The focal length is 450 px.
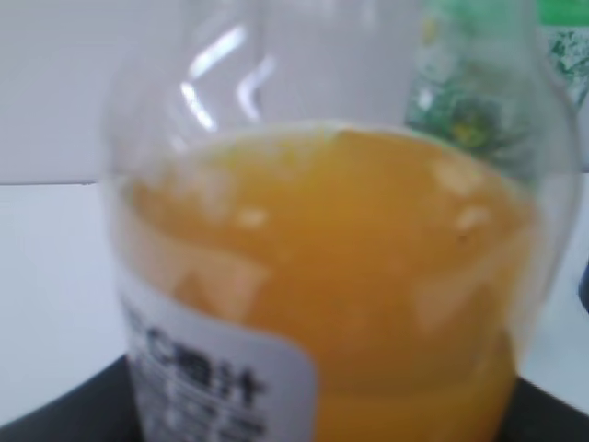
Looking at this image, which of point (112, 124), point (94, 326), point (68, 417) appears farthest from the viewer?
point (112, 124)

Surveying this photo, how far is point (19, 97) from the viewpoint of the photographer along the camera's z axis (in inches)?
12.07

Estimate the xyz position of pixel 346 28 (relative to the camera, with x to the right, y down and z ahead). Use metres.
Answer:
(0.034, -0.126, 0.318)

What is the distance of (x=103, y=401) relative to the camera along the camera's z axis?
0.233ft

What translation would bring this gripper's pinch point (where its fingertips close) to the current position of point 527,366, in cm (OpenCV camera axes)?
(11.2, 4.6, 10.7)

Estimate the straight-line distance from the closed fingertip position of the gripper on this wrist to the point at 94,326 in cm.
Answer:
14.7

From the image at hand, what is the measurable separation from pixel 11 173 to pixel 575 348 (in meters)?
0.369

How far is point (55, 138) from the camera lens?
320 mm

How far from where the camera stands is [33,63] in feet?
0.967

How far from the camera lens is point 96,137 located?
31.9 centimetres

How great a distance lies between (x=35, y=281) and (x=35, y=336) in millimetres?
40

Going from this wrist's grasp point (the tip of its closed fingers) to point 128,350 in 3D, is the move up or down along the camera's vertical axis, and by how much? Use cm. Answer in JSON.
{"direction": "down", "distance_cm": 3.5}

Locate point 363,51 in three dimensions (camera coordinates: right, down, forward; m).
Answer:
(0.048, -0.113, 0.325)

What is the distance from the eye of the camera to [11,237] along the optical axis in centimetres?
27.0

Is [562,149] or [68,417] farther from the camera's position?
[562,149]

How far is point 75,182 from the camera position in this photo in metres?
0.331

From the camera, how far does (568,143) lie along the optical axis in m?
0.385

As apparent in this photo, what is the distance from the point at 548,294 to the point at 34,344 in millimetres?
280

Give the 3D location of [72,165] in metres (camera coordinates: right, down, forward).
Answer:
(-0.162, -0.031, 0.328)

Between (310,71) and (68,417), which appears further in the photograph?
(310,71)

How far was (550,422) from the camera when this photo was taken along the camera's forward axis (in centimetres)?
6.5

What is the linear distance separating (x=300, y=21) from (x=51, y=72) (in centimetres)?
16.8

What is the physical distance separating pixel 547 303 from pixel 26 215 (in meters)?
0.322

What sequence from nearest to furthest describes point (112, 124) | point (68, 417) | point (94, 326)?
point (68, 417), point (94, 326), point (112, 124)

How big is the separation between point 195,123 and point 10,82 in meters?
0.122

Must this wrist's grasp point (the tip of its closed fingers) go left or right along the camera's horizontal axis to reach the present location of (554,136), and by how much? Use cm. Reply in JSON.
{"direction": "right", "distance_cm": 21.2}

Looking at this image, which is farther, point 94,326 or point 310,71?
point 310,71
